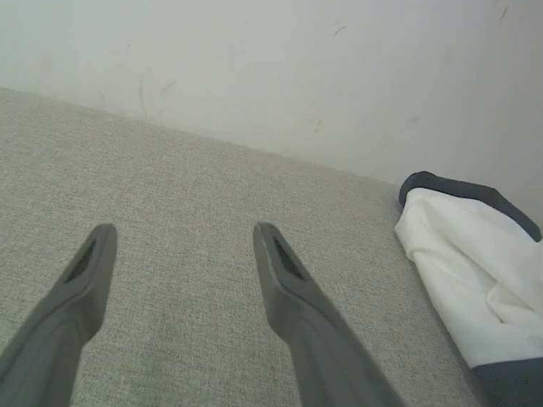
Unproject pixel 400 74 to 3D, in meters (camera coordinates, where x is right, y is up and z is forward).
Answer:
(0.167, 0.171, 0.496)

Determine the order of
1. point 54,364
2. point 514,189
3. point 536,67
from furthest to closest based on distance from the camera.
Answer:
point 514,189, point 536,67, point 54,364

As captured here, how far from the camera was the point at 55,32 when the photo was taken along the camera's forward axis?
0.413m

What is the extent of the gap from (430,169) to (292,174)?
32.9 centimetres

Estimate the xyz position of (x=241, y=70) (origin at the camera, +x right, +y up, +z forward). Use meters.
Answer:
(-0.040, 0.182, 0.472)

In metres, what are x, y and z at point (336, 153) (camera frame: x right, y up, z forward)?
(0.096, 0.077, 0.567)

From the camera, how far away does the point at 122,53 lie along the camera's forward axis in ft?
1.448

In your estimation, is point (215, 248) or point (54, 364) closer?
point (54, 364)

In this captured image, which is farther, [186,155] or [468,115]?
[468,115]

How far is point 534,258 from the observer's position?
0.756ft

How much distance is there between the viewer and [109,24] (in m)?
0.416

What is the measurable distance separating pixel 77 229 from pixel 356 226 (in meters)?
0.215

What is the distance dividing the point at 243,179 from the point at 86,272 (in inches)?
9.38

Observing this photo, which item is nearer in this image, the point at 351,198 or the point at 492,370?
the point at 492,370

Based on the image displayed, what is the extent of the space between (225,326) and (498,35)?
0.499 meters

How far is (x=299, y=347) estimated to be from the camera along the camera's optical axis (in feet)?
0.250

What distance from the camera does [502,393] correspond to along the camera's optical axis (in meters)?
0.202

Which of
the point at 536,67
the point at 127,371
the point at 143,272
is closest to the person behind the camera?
the point at 127,371

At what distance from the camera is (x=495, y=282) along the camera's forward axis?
25.2 cm

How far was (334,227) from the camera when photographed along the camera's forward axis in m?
0.295

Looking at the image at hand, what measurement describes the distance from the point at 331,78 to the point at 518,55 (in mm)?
231

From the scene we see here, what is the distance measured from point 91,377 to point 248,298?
0.300ft

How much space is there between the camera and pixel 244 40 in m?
0.449
